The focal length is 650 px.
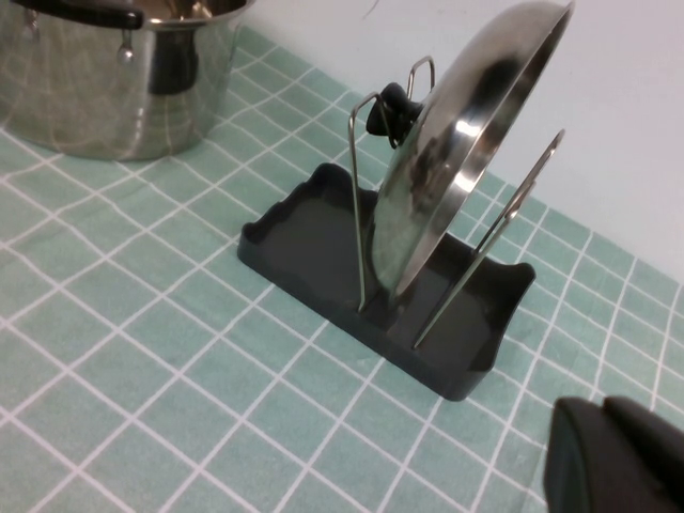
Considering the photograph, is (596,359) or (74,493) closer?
(74,493)

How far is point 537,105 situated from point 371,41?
0.181 m

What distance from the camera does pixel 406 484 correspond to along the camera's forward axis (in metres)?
0.388

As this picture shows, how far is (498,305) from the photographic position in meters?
0.527

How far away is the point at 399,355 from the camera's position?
0.443 meters

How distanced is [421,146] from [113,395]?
0.222 metres

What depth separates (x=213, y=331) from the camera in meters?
0.424

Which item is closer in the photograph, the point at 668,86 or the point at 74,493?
the point at 74,493

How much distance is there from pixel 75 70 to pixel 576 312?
1.415 ft

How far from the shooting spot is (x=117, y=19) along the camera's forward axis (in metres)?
0.392

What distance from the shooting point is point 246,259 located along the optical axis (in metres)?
0.470

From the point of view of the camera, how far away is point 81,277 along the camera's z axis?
1.387ft

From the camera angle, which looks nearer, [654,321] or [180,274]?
[180,274]

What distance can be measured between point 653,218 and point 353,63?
1.106 feet

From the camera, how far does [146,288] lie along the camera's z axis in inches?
17.02

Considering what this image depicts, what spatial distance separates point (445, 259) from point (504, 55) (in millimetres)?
238

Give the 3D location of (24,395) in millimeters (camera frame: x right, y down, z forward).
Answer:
(-173, 69, 358)

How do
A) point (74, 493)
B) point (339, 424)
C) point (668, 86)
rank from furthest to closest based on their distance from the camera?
point (668, 86), point (339, 424), point (74, 493)

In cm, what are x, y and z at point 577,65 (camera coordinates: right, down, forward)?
(20.8, -18.0, 57.3)

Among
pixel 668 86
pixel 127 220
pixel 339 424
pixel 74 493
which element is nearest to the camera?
pixel 74 493

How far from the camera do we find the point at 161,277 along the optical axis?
1.452 feet

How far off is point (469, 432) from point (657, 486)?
35.6cm

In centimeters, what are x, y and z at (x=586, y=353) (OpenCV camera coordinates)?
(19.7, 6.6, 52.3)
